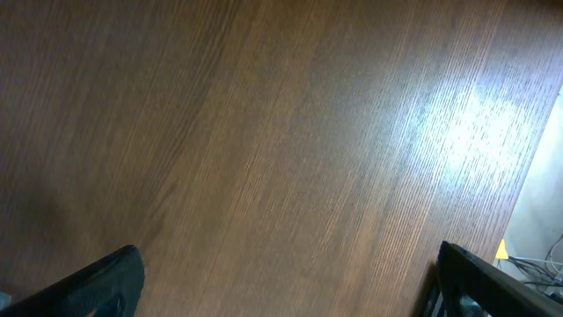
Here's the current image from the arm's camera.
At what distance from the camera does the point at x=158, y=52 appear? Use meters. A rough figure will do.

0.33 m

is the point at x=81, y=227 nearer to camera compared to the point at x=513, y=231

yes

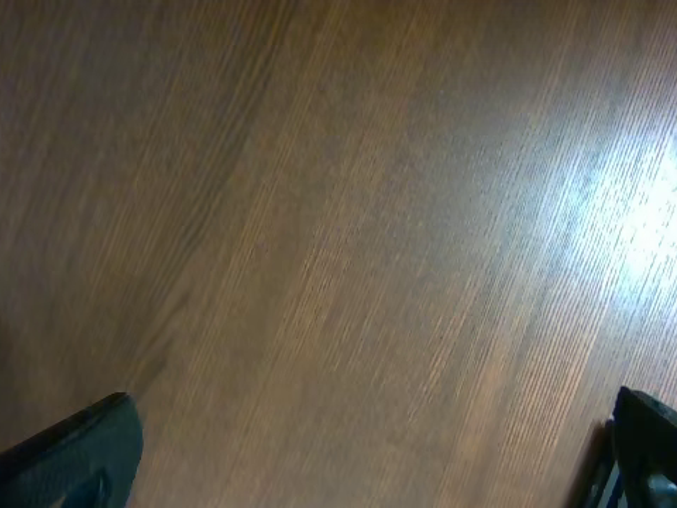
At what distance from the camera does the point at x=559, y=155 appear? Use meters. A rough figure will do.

0.32 m

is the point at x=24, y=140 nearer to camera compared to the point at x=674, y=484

no

